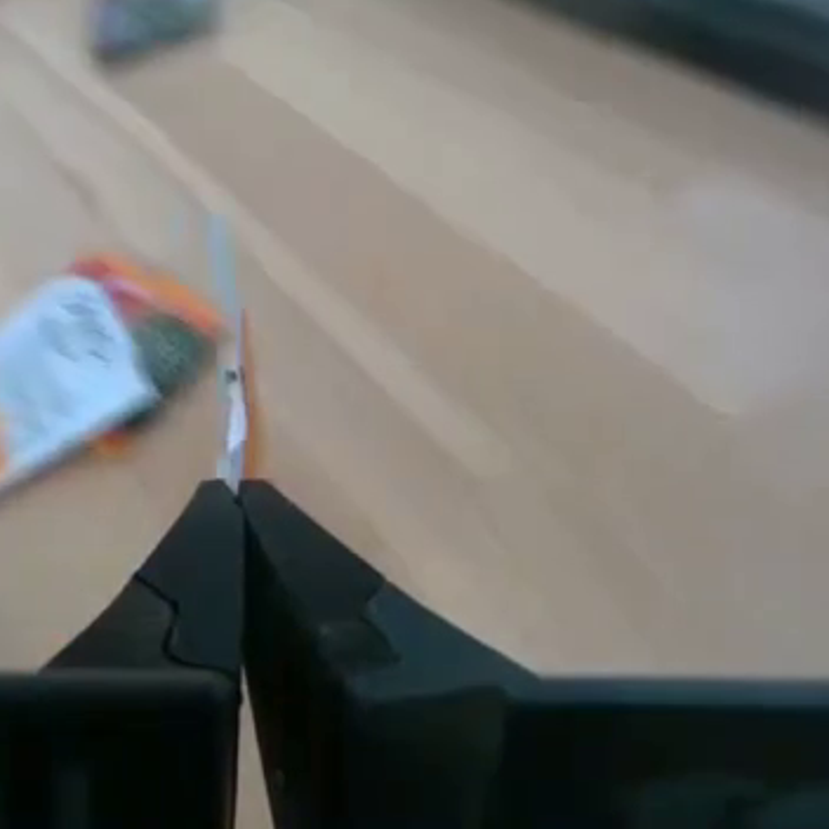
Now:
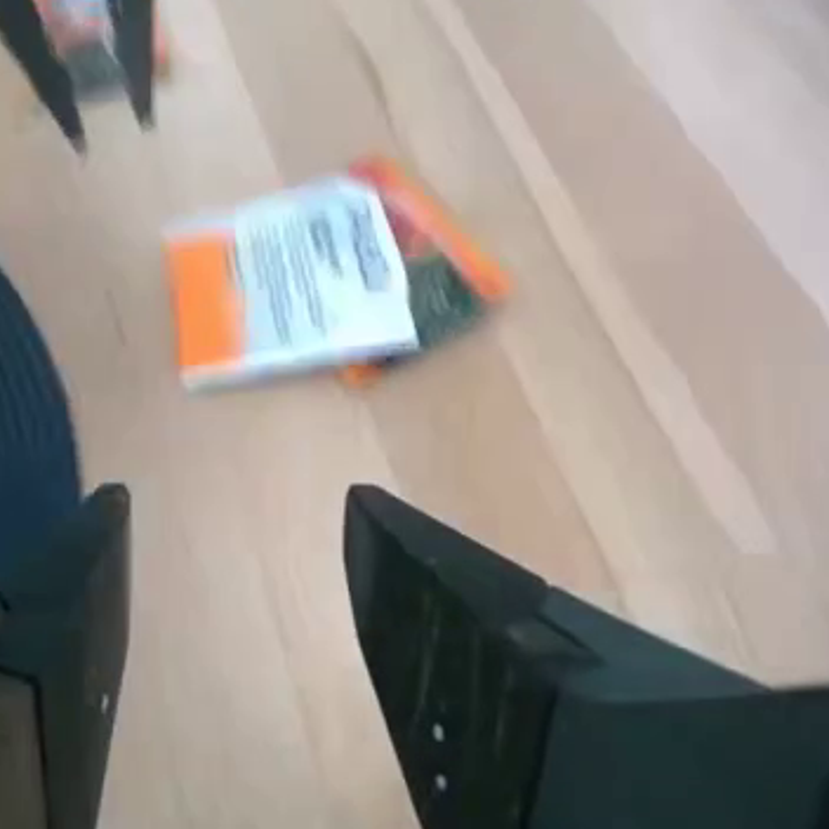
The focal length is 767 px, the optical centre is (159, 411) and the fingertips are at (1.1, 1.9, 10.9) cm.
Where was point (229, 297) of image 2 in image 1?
out of view
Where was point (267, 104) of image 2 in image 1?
out of view
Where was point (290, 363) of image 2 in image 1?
[49, 453]
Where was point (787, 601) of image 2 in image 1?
[531, 510]
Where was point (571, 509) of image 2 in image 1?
[336, 492]
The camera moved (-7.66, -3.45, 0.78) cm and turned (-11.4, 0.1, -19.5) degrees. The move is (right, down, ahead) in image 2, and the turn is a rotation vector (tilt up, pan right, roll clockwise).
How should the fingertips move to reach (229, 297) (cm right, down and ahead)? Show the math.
Same point in image 1: out of view, so can't triangulate
Estimated depth ≈ 27.4 cm
Right of the camera = (x - centre x) · depth / focal length = (229 - 159) · 27.4 / 767 = 2.5 cm
Down from the camera = (y - centre y) · depth / focal length = (297 - 411) · 27.4 / 767 = -4.1 cm
Offset = (right, down, depth) - fingertips = (2.5, -4.1, 27.4) - (1.1, 1.9, 10.9) = (1.4, -6.0, 16.5) cm
If I closed now, would that point be between the fingertips? no
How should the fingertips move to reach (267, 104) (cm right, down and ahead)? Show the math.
Same point in image 1: out of view, so can't triangulate
Estimated depth ≈ 31.4 cm
Right of the camera = (x - centre x) · depth / focal length = (267 - 159) · 31.4 / 767 = 4.4 cm
Down from the camera = (y - centre y) · depth / focal length = (104 - 411) · 31.4 / 767 = -12.6 cm
Offset = (right, down, depth) - fingertips = (4.4, -12.6, 31.4) - (1.1, 1.9, 10.9) = (3.3, -14.5, 20.5) cm
If I closed now, would that point be between the fingertips? no
